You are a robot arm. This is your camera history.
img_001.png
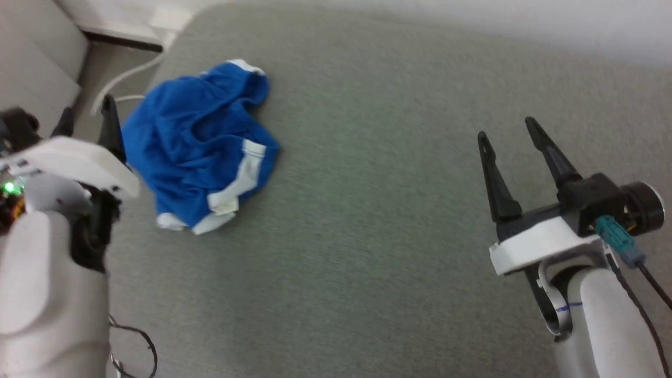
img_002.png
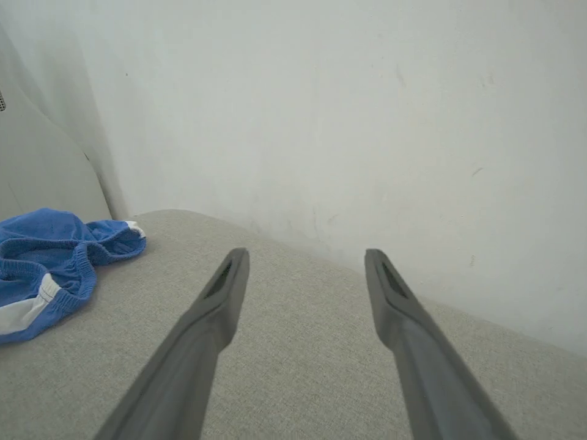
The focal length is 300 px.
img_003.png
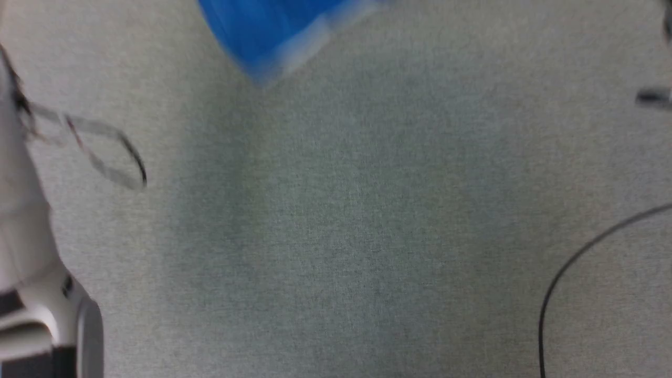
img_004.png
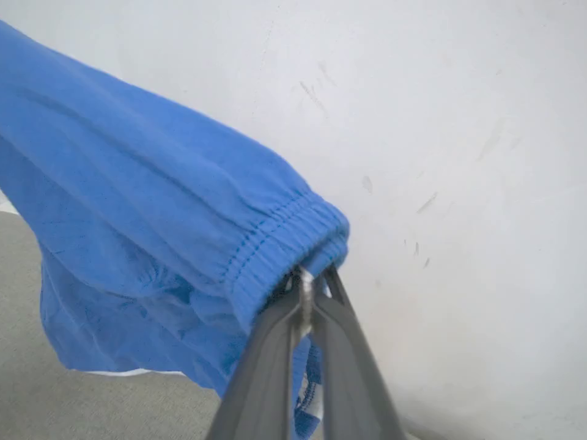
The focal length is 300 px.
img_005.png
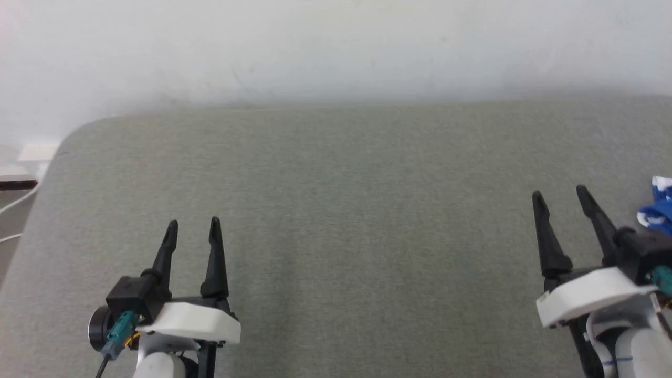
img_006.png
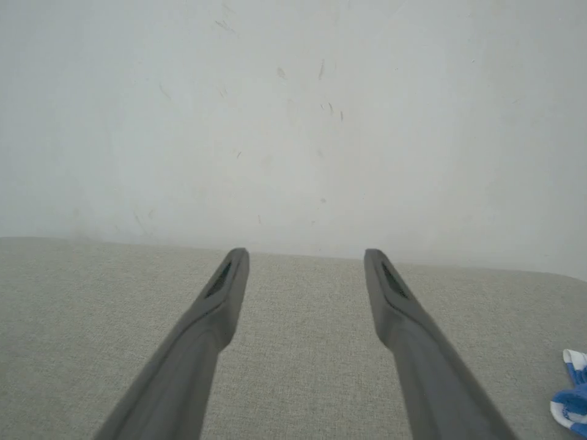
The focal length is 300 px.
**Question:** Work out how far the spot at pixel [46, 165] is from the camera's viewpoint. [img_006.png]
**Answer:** The spot at pixel [46, 165] sits 615 millimeters from the camera.

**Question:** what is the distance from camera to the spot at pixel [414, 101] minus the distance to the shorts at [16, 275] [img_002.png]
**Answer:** The difference in camera distance, the spot at pixel [414, 101] minus the shorts at [16, 275], is 60 millimeters.

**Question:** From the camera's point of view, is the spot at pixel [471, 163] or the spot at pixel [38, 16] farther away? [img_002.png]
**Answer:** Between the spot at pixel [471, 163] and the spot at pixel [38, 16], the one that lies farther from the camera is the spot at pixel [38, 16].

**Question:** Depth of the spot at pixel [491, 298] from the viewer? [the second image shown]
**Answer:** The z-distance from the camera to the spot at pixel [491, 298] is 408 millimeters.

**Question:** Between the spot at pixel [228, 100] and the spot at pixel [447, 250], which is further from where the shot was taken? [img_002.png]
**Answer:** Between the spot at pixel [447, 250] and the spot at pixel [228, 100], the object deeper in the scene is the spot at pixel [228, 100].

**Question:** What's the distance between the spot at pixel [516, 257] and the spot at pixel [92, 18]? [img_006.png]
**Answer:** The distance from the spot at pixel [516, 257] to the spot at pixel [92, 18] is 839 millimeters.

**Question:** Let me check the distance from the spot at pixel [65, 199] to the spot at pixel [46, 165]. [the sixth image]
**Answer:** Between the spot at pixel [65, 199] and the spot at pixel [46, 165], the distance is 76 millimeters.

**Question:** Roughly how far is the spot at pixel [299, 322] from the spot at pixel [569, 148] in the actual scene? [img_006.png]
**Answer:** The Euclidean distance from the spot at pixel [299, 322] to the spot at pixel [569, 148] measures 497 millimeters.

